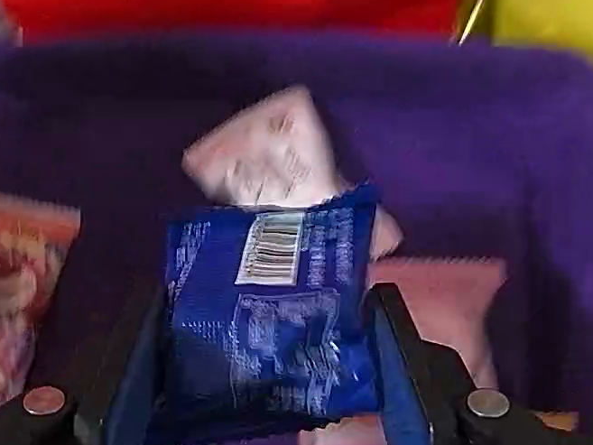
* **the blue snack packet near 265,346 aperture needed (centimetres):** 3.8
